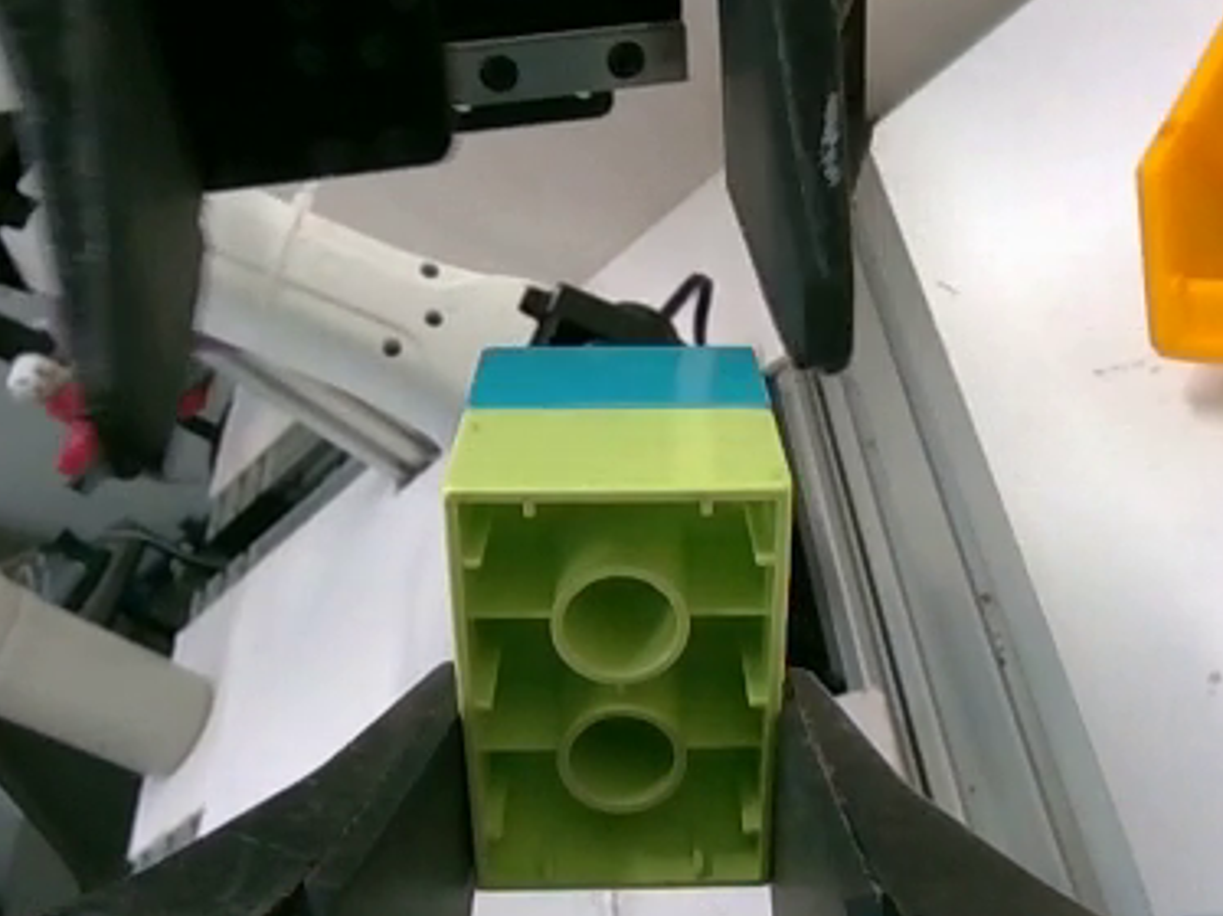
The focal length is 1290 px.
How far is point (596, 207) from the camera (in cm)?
79.6
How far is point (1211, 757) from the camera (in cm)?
39.1
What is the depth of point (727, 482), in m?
0.12
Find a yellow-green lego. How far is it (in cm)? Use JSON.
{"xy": [622, 538], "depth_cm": 12.1}
